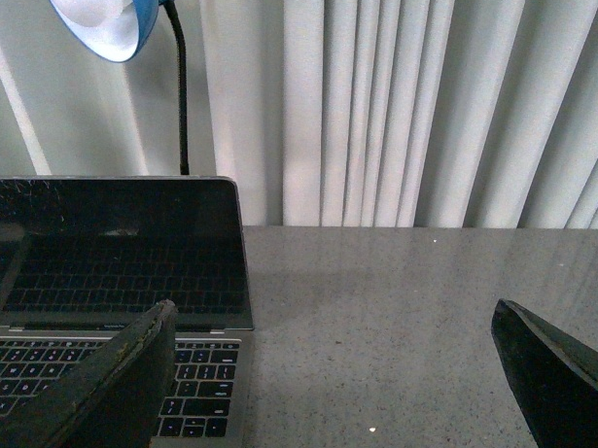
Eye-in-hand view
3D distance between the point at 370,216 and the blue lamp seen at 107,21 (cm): 44.1
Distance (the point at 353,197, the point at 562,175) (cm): 32.2
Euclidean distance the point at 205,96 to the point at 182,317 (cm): 31.0
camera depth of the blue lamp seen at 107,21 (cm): 34.4
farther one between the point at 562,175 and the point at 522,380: point at 562,175
